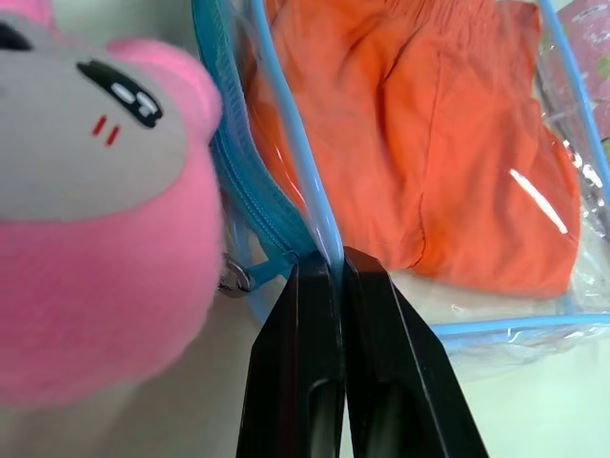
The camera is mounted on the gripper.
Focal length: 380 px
The camera sees point (384, 172) at a depth of 137mm.
The vector from point (458, 164) to point (384, 172) has a length of 40mm.
Of point (299, 213) and point (356, 73), the one farther from the camera is point (356, 73).
Checking point (458, 164) against point (97, 417), the one with less depth is point (97, 417).
The photo places point (525, 58) at a depth of 204mm.
